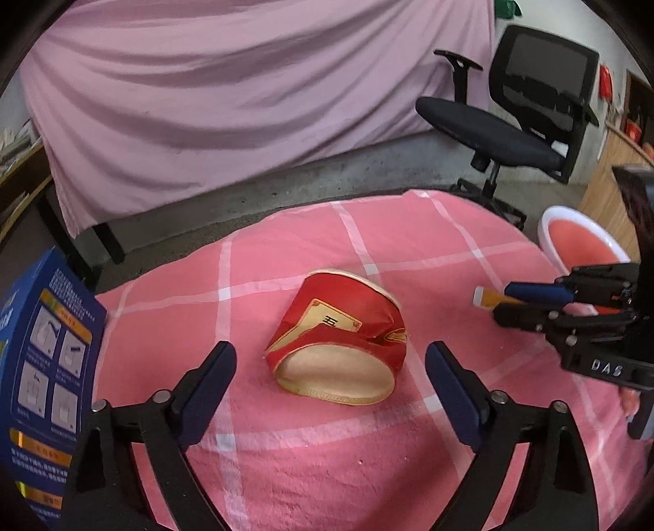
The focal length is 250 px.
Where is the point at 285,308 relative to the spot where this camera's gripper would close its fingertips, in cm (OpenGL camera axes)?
(-2.5, 1.5, -2.0)

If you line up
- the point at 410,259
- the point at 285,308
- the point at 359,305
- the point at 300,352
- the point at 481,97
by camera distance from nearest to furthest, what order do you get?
1. the point at 300,352
2. the point at 359,305
3. the point at 285,308
4. the point at 410,259
5. the point at 481,97

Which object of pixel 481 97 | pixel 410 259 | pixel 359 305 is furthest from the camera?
pixel 481 97

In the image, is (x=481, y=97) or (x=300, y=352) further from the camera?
(x=481, y=97)

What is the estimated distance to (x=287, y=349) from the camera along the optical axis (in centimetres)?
10.4

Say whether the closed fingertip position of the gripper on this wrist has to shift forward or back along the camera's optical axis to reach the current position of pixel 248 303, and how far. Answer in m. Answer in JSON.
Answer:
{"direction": "forward", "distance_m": 0.022}

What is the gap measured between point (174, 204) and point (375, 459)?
1095 mm

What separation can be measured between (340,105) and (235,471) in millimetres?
940

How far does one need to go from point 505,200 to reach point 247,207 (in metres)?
1.378

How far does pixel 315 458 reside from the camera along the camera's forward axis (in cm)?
8.8

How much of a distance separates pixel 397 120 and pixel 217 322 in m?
0.972

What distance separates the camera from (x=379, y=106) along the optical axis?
2.457 ft

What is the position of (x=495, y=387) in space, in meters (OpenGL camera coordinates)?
(0.093, -0.062, -0.106)

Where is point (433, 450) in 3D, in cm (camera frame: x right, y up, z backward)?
(4.8, -8.0, -8.7)

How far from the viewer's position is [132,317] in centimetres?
14.2

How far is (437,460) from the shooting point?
8.3cm

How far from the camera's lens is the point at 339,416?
10.4 centimetres

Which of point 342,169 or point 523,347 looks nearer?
point 523,347

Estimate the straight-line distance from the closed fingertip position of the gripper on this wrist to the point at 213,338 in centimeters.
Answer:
6.7

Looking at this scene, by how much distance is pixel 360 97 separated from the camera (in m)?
0.711

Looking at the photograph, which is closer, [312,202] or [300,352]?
[300,352]

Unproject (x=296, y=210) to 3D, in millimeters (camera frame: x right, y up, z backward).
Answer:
(-30, 61, -227)

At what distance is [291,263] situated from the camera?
0.177 metres

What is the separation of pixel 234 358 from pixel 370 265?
11.2cm

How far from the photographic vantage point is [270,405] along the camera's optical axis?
0.107m

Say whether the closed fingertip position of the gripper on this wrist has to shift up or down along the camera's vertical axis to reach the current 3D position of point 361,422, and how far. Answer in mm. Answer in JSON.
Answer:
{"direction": "down", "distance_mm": 33}

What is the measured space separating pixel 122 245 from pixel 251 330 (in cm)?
121.1
